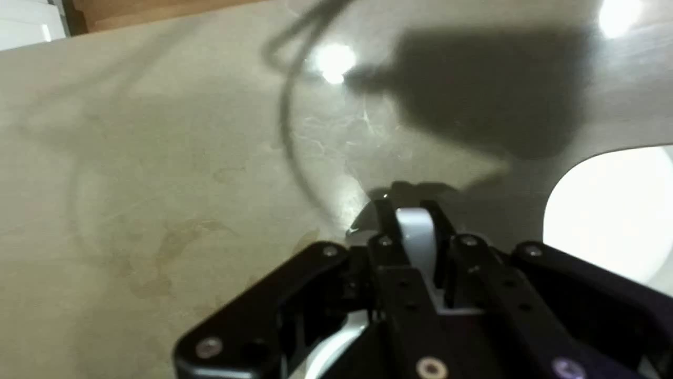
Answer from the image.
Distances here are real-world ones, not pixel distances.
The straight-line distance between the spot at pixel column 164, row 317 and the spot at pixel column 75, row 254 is 6.9 cm.
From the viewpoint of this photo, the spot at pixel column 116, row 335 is 26.1 cm away.
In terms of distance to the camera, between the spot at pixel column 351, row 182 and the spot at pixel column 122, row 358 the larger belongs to the spot at pixel column 122, row 358.
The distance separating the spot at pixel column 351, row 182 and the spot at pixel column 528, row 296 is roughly 12.6 cm.
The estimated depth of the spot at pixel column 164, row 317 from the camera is 25.1 cm.
